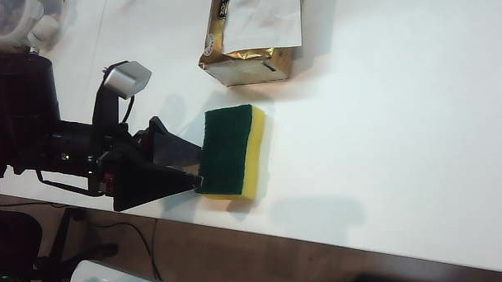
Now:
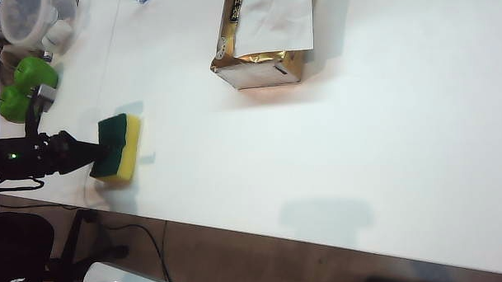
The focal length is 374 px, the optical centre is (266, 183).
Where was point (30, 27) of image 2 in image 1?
[15, 22]
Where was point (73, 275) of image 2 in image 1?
[62, 274]
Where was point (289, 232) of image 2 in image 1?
[278, 229]
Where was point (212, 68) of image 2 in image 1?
[200, 65]
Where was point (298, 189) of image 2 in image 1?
[287, 186]
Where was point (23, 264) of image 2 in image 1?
[10, 263]
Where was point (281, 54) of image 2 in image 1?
[269, 51]
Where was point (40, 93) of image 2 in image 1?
moved
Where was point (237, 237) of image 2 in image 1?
[228, 235]
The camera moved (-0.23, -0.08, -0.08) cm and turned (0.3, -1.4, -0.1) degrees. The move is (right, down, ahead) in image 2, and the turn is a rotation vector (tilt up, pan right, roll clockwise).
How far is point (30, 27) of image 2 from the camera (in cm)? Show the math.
In image 1: (15, 22)
Lens distortion: small
With the camera's turn undone = (15, 22) rotated by (-0.3, 1.4, 0.1) degrees = (29, 26)
Parallax in x = 29 - 30 = -1 px, too small to triangulate
Depth by eye: about 81.3 cm
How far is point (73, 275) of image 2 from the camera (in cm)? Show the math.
In image 1: (62, 274)
Lens distortion: small
With the camera's turn undone = (62, 274) rotated by (-0.3, 1.4, 0.1) degrees = (73, 275)
Parallax in x = 73 - 73 = 0 px, too small to triangulate
Depth by eye: about 200.9 cm
